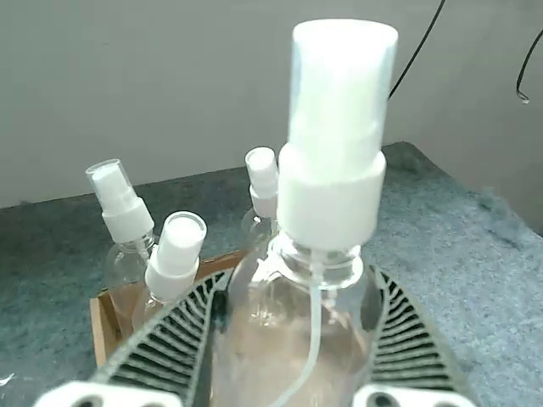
From the camera, how far is point (44, 92)?
(A) 35.4 centimetres
(B) 6.9 centimetres
(C) 11.9 centimetres
(D) 20.5 centimetres
Answer:
A
Which is further into the scene, point (411, 116) or point (215, 125)?
(A) point (411, 116)
(B) point (215, 125)
Answer:
A
Would you say point (157, 233) or point (464, 362) is farther from the camera?
(A) point (464, 362)
(B) point (157, 233)
Answer:
B
please estimate depth for point (143, 103)
(A) 20.3 centimetres
(B) 39.7 centimetres
(C) 77.4 centimetres
Answer:
B
What is the distance between the camera and point (226, 207)?
(A) 41.8 centimetres
(B) 76.0 centimetres
Answer:
A
Please give distance of point (226, 207) from point (215, 125).
(A) 9.9 centimetres
(B) 2.6 centimetres
(C) 5.1 centimetres
Answer:
A
Measure how far point (44, 92) and point (157, 233) are from each other.
(A) 16.5 centimetres
(B) 25.8 centimetres
(C) 6.7 centimetres
(D) 10.5 centimetres
Answer:
A
